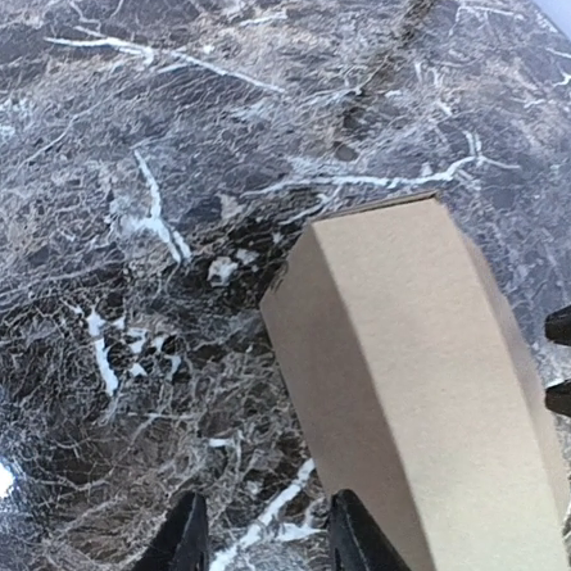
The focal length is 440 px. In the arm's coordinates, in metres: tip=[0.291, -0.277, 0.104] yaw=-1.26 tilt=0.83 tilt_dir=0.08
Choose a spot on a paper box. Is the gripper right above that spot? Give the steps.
Paper box: at (429, 392)
Spot straight below the gripper: (219, 480)
Error right in the image ≈ 0.047 m
Error up in the image ≈ 0.029 m
Image right, in the arm's axes = (cos(yaw), sin(yaw)) = (cos(-1.26), sin(-1.26)) = (0.306, -0.952)
Image up, in the arm's axes = (-sin(yaw), cos(yaw)) = (0.952, 0.306)
Move = error right × image right + error up × image up = 0.047 × (0.306, -0.952) + 0.029 × (0.952, 0.306) = (0.042, -0.036) m
Goal = tip + move = (0.291, -0.277) + (0.042, -0.036) = (0.333, -0.313) m
Distance to move = √(0.042² + (-0.036)²) = 0.055 m
Lined up (within 0.02 m)? 0.055 ≥ 0.02, so no
